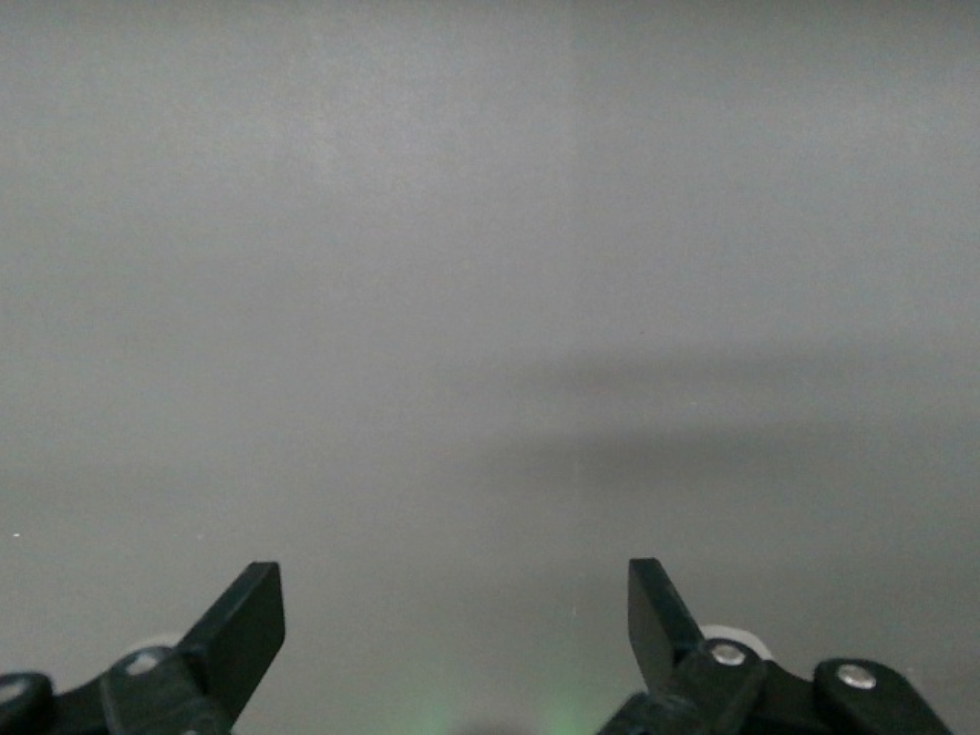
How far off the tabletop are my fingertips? approx. 391 mm
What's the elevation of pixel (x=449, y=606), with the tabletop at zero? approx. 0 mm
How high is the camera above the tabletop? approx. 534 mm
